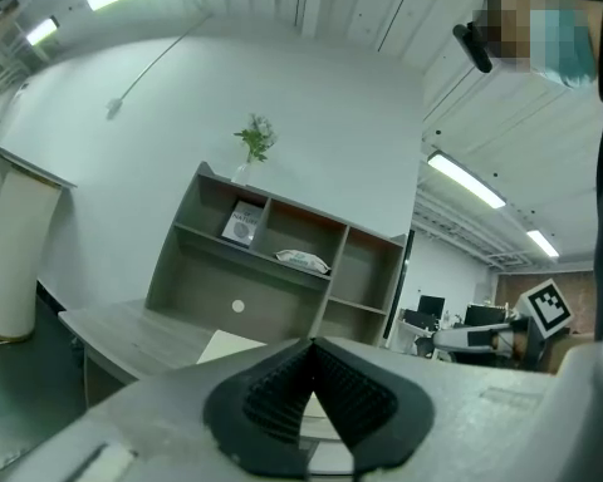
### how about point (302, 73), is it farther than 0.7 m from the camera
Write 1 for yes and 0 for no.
1

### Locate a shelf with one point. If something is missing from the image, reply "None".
(238, 281)

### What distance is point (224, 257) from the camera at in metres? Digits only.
0.748

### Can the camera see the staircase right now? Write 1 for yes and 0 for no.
0

